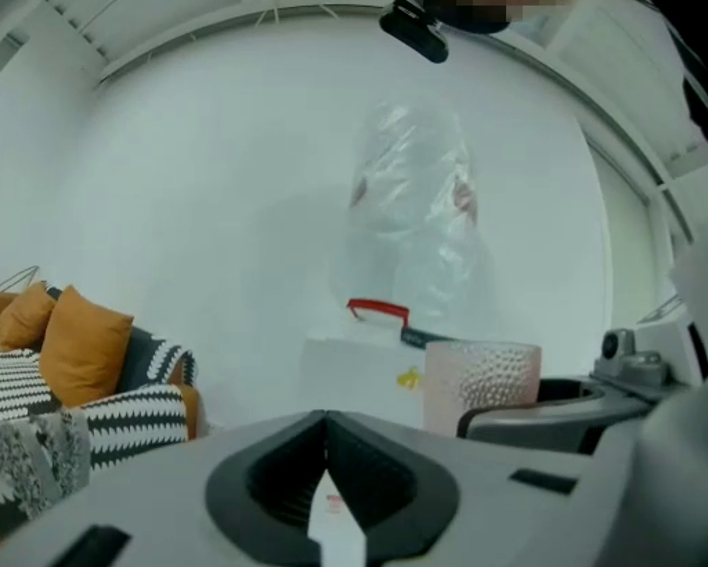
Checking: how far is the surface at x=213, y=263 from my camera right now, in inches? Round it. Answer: approximately 21 inches
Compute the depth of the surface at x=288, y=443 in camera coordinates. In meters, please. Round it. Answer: approximately 0.06 meters
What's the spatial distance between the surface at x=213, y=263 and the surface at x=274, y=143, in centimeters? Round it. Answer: approximately 45 centimeters
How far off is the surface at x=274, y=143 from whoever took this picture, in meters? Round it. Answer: approximately 0.62 meters
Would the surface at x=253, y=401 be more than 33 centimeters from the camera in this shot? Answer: yep
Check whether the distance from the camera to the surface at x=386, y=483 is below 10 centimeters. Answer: yep
